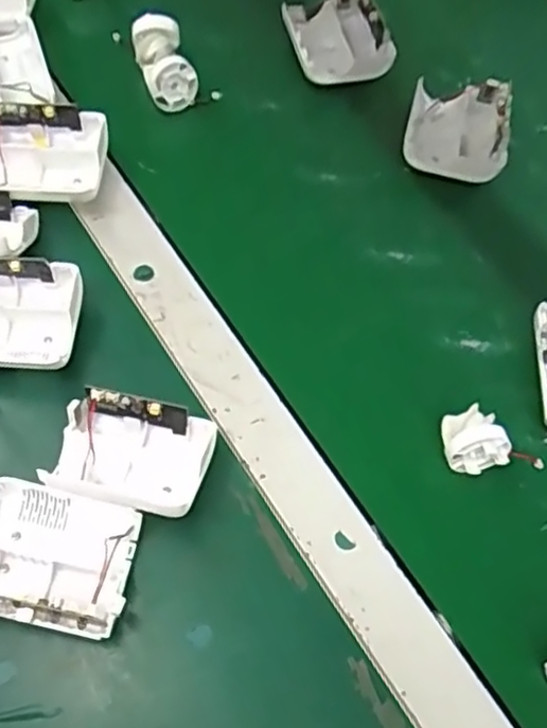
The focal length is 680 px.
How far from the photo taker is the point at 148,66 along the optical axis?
52.6 cm

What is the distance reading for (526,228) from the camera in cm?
51.6

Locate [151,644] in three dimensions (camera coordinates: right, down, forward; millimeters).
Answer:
(-64, 148, 337)

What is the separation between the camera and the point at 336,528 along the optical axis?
14.84 inches

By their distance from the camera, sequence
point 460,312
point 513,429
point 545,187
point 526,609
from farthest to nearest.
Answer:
point 545,187, point 460,312, point 513,429, point 526,609

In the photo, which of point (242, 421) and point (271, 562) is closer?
point (271, 562)

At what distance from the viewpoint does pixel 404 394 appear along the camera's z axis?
0.428 m

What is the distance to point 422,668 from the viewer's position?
0.341 meters

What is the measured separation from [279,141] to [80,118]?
0.143m

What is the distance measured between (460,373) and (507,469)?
0.227 feet

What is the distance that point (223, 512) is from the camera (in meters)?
0.373

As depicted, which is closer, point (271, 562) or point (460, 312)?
point (271, 562)

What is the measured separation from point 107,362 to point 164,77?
218 millimetres

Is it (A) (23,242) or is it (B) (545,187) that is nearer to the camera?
(A) (23,242)

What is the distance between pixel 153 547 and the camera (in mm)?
358

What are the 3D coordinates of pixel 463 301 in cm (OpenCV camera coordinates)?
(12.4, -3.8, 47.2)

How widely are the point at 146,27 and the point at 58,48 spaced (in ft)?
0.443

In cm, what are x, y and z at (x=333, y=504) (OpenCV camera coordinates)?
(3.4, 8.1, 38.4)

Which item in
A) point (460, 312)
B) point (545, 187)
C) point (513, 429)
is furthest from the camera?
point (545, 187)

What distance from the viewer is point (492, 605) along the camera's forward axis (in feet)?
1.242

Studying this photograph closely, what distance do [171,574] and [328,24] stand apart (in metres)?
0.439

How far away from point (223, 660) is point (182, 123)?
1.285 feet

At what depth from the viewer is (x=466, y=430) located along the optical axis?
0.390m
